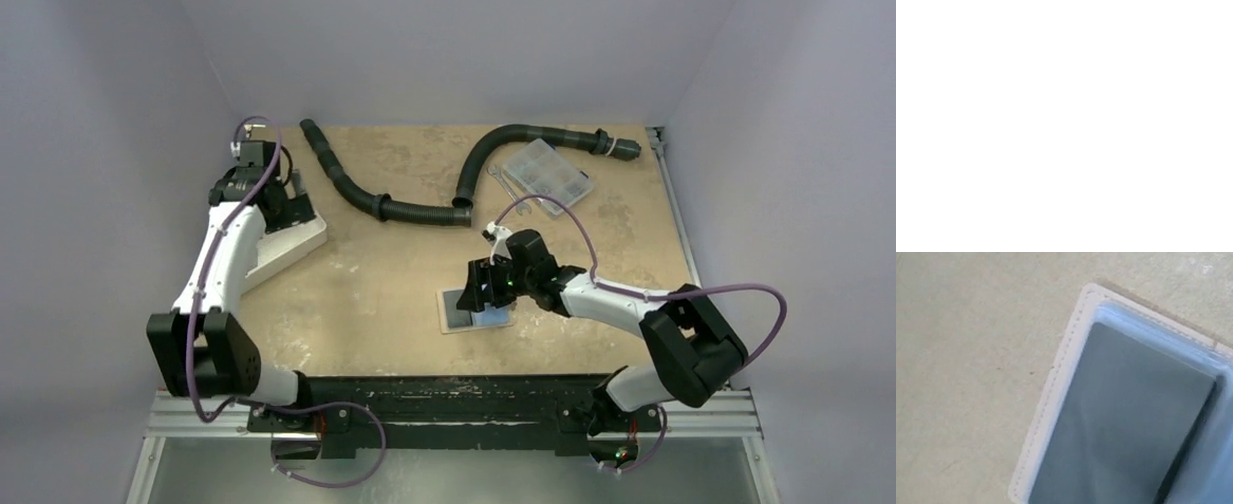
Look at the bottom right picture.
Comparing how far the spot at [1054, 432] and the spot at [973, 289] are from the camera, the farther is the spot at [973, 289].
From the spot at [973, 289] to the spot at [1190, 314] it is 4.4 inches.
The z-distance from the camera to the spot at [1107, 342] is 7.3 inches.
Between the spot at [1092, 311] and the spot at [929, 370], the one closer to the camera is the spot at [1092, 311].
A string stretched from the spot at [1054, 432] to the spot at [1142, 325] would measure 2.2 inches.
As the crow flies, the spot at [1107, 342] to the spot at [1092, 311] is 0.7 inches.
